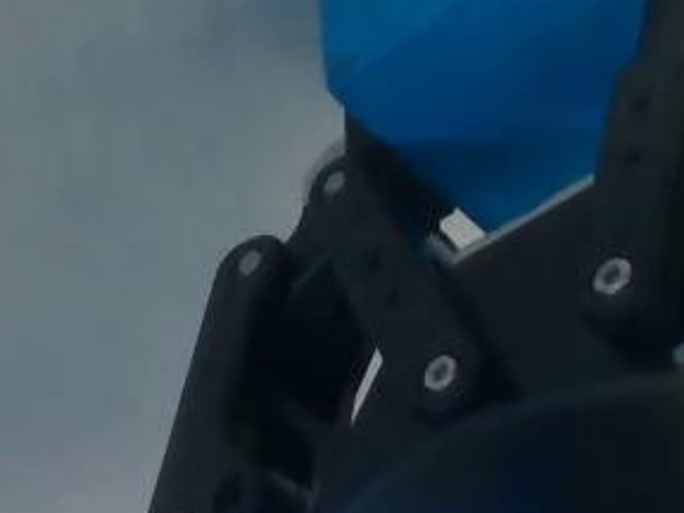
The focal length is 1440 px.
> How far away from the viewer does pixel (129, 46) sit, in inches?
Roughly 11.7 inches.
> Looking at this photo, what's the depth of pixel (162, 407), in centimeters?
It's roughly 38.4 centimeters from the lens.
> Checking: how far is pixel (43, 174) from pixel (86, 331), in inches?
I'd say 2.1 inches.
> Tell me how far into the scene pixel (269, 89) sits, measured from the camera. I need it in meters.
About 0.305 meters from the camera.
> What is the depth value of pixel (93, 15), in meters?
I'd estimate 0.291 meters.
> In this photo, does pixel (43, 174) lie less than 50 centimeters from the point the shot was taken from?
Yes
